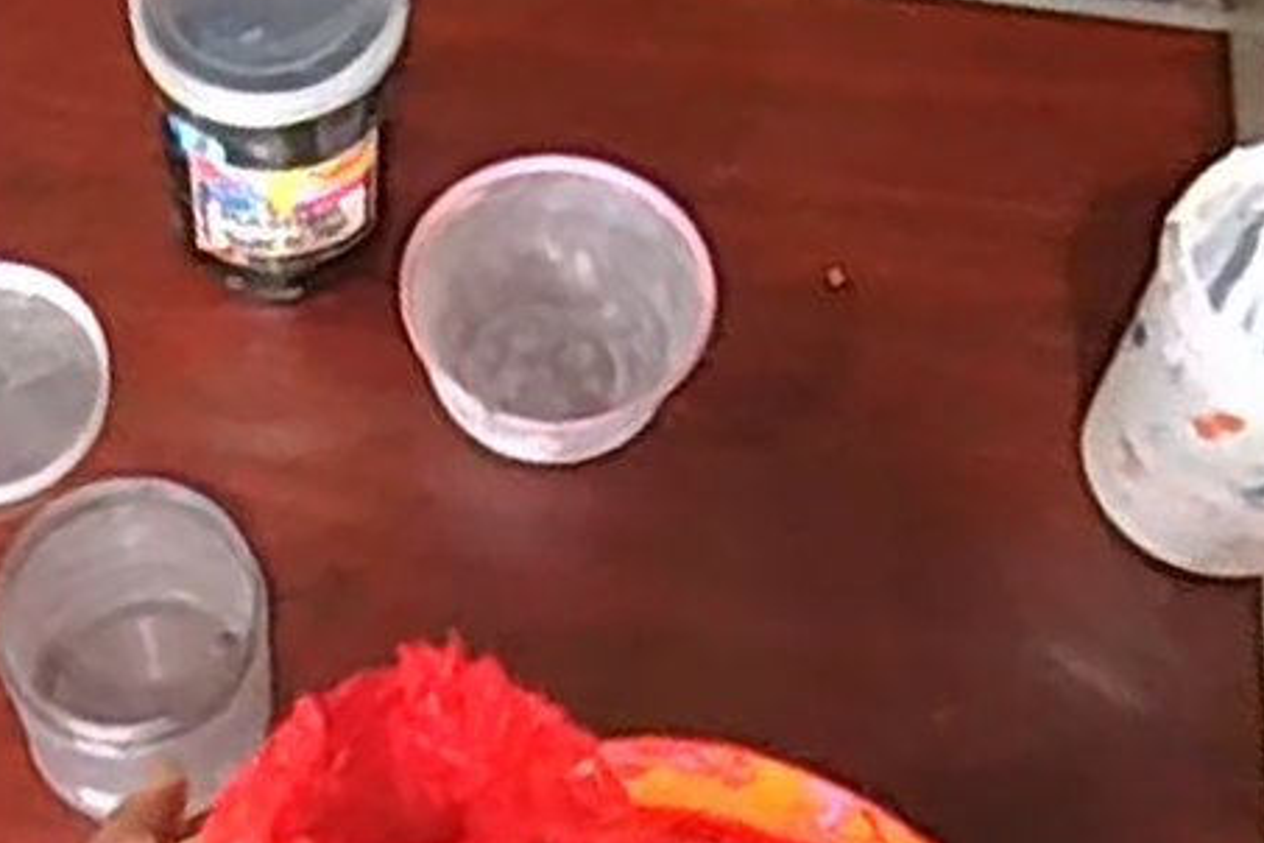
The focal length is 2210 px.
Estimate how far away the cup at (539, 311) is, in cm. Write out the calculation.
Edges: (397, 305), (718, 305)
Actual span ~ 12.6 cm
Apparent span = 718 - 397 = 321 px
Distance from the camera = focal length * actual span / apparent span = 2210 * 12.6 / 321 = 86.7 cm
